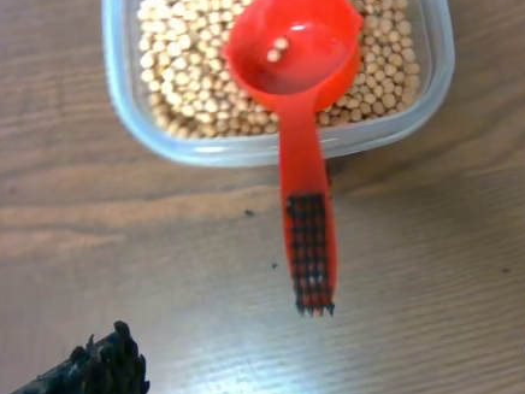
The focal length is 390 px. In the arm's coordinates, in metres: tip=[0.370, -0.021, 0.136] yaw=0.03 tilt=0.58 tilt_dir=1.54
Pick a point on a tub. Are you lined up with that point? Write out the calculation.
Tub: at (436, 81)
Going straight down, the gripper lands at: (316, 322)
Offset right in the image ≈ 0.054 m
Offset up in the image ≈ 0.107 m
Image right, in the arm's axes = (cos(yaw), sin(yaw)) = (cos(0.03), sin(0.03)) = (1.000, 0.030)
Image up, in the arm's axes = (-sin(yaw), cos(yaw)) = (-0.030, 1.000)
Move = offset right * image right + offset up * image up = 0.054 * (1.000, 0.030) + 0.107 * (-0.030, 1.000) = (0.051, 0.109) m
Target = tip + move = (0.370, -0.021) + (0.051, 0.109) = (0.421, 0.088) m
Distance to move = sqrt(0.051^2 + 0.109^2) = 0.120 m
Lined up (within 0.02 m)? 0.120 >= 0.02, so no
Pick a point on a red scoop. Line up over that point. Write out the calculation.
Red scoop: at (295, 57)
Going straight down, the gripper lands at: (316, 322)
Offset right in the image ≈ -0.012 m
Offset up in the image ≈ 0.133 m
Image right, in the arm's axes = (cos(yaw), sin(yaw)) = (cos(0.03), sin(0.03)) = (1.000, 0.030)
Image up, in the arm's axes = (-sin(yaw), cos(yaw)) = (-0.030, 1.000)
Move = offset right * image right + offset up * image up = -0.012 * (1.000, 0.030) + 0.133 * (-0.030, 1.000) = (-0.016, 0.133) m
Target = tip + move = (0.370, -0.021) + (-0.016, 0.133) = (0.354, 0.112) m
Distance to move = sqrt((-0.016)^2 + 0.133^2) = 0.134 m
Already lined up (within 0.02 m)? 0.134 >= 0.02, so no
